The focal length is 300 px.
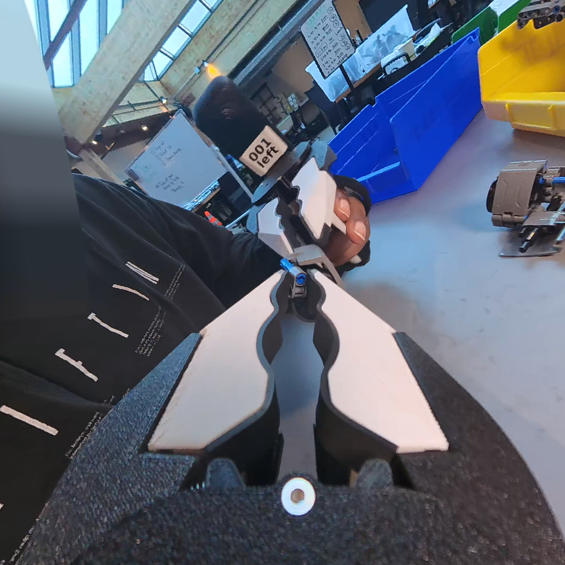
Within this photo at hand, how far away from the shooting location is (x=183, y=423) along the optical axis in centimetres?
6.7

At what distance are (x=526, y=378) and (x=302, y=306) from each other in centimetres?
13.2

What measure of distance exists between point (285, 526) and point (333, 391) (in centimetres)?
3.2

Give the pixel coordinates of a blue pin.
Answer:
[287, 265]

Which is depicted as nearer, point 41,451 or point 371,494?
point 371,494

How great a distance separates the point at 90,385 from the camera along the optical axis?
0.23 meters

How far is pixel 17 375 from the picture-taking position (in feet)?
0.70

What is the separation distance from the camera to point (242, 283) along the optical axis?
45.0 cm

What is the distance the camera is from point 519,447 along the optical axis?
0.434ft

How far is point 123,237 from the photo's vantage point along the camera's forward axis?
355 millimetres

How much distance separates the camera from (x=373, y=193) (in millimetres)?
467

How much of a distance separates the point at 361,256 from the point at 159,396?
27.6cm

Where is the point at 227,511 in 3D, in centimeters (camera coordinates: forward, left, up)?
(4.8, 0.9, -3.8)

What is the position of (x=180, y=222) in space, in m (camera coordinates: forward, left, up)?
(0.455, 0.145, 0.084)

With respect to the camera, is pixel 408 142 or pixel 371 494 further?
pixel 408 142

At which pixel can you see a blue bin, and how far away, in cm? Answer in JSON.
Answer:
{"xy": [409, 138], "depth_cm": 39.7}

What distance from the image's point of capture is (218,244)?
1.545 feet

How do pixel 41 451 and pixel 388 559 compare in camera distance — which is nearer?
pixel 388 559

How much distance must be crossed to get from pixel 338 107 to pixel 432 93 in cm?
302.6
